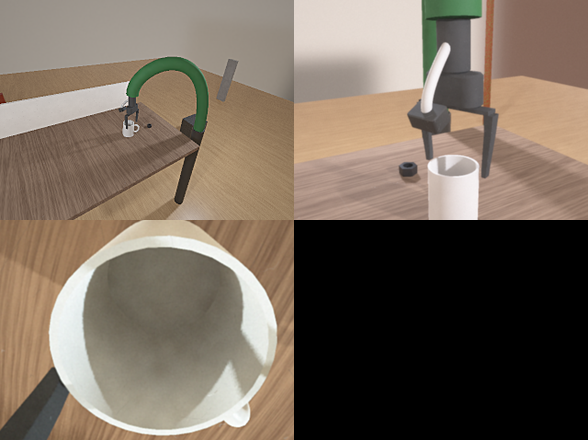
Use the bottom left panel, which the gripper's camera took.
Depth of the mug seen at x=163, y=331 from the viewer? around 17.8 centimetres
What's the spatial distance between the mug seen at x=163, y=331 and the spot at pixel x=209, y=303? around 3.4 centimetres
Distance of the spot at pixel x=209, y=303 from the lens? around 17.0 centimetres
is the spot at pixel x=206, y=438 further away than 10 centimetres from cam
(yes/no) yes
